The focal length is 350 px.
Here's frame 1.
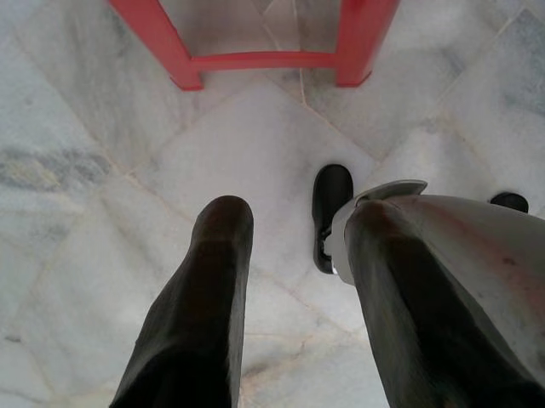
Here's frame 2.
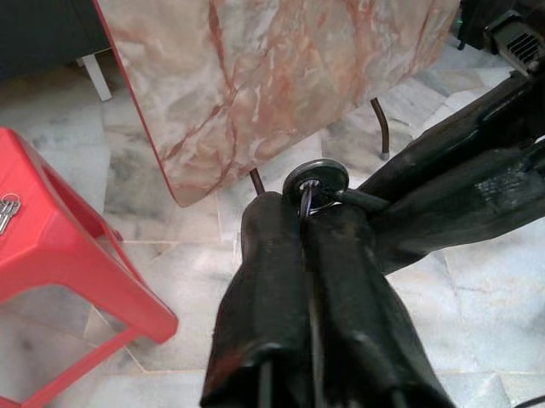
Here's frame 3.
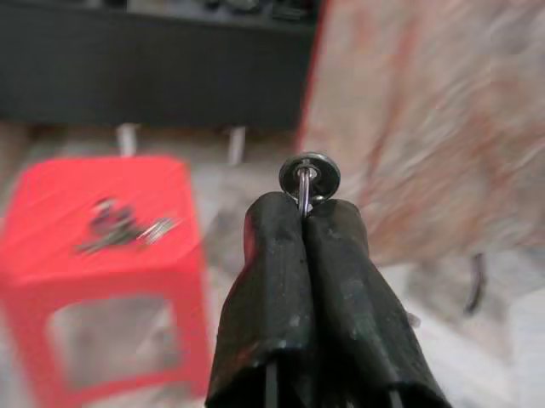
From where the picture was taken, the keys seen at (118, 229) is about 49.4 cm away.
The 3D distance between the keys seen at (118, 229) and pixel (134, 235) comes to 2.5 cm.
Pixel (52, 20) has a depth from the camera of 88.0 cm.
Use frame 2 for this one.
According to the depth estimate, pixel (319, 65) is 70.2 cm from the camera.
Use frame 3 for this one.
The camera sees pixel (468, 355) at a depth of 96.4 cm.
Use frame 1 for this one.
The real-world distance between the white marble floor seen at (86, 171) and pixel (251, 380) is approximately 53.5 cm.
